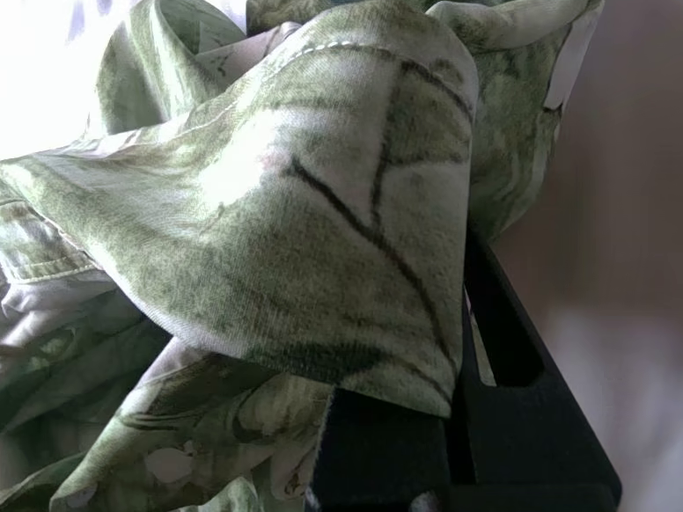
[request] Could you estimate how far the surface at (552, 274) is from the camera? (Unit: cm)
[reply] around 21.1 centimetres
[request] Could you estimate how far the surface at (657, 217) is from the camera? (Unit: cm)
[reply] around 18.5 centimetres
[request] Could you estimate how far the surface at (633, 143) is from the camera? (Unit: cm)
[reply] around 18.3 centimetres
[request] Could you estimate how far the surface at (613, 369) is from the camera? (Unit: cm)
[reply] around 20.8 centimetres
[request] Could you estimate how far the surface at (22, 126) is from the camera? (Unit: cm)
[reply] around 38.9 centimetres
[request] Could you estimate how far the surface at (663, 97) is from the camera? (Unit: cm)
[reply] around 17.4 centimetres
